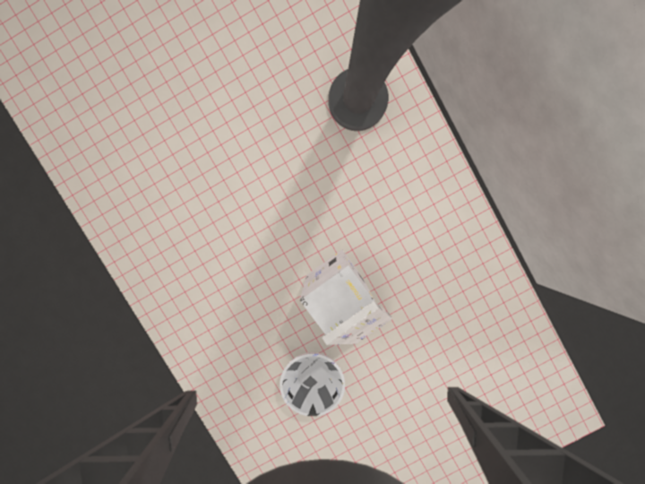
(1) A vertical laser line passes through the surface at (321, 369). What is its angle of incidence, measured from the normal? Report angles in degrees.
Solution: 1
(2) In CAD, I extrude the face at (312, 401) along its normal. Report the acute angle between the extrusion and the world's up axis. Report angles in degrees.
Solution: 61
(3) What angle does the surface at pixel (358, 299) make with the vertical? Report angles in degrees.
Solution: 90
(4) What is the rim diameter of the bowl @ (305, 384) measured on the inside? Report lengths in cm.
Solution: 9.2
